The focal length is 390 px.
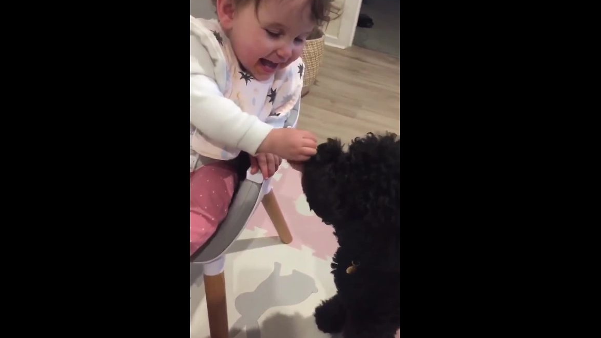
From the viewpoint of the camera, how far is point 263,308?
0.82 meters

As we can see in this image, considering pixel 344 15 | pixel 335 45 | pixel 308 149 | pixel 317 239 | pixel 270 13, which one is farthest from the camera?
pixel 335 45

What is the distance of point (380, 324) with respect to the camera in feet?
1.90

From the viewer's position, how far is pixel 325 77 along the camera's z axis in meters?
1.18

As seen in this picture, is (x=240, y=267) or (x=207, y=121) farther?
(x=240, y=267)

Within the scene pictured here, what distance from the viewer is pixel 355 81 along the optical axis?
1164mm

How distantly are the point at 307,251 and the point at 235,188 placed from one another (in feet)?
1.56

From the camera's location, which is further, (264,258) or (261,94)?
(264,258)

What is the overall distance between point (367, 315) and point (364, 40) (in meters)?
0.77

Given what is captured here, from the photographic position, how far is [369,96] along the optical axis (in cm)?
103

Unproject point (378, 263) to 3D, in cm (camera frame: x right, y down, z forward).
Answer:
(10, 12, 48)

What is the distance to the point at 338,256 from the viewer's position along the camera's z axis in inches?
21.2

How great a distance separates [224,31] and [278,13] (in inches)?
2.3

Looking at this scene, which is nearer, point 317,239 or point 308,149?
point 308,149

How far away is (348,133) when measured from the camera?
78 cm

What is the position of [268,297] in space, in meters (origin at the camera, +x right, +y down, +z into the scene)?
(-0.07, 0.28, 0.84)

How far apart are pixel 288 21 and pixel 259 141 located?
4.5 inches

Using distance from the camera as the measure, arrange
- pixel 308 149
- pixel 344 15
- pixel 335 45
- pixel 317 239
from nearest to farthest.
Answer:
pixel 308 149, pixel 344 15, pixel 317 239, pixel 335 45

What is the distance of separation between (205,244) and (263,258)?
0.44 metres

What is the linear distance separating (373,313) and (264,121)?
0.33 meters

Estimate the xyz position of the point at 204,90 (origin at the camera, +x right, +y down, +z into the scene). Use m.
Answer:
(-0.09, -0.07, 0.35)

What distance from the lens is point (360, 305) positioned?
573 millimetres

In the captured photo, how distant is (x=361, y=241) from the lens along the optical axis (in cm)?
46
